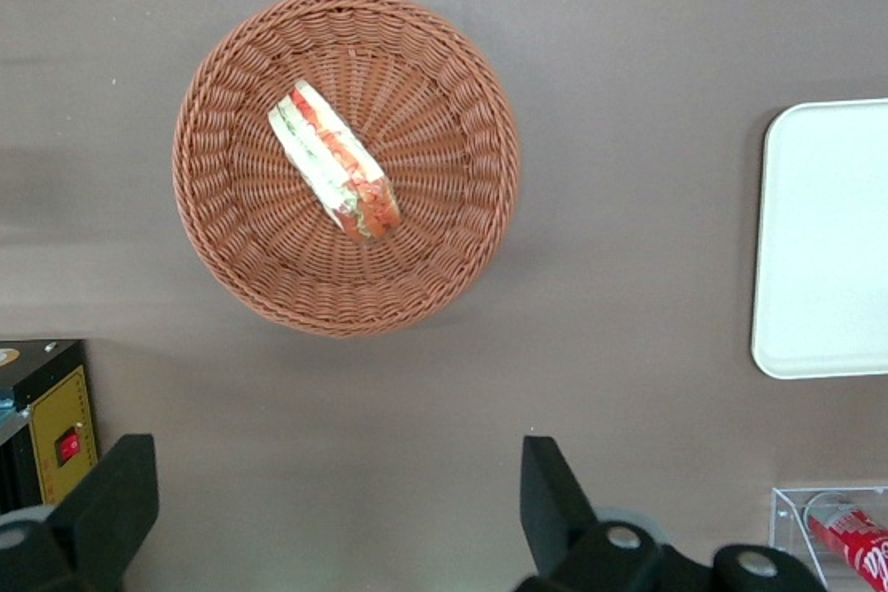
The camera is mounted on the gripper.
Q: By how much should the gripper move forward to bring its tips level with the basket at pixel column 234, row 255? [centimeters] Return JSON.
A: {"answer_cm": 39.4}
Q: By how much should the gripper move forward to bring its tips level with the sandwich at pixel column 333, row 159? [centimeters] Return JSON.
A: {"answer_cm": 32.0}
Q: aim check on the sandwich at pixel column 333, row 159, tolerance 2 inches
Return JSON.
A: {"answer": false}
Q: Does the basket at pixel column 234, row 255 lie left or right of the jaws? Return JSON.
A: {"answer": "left"}
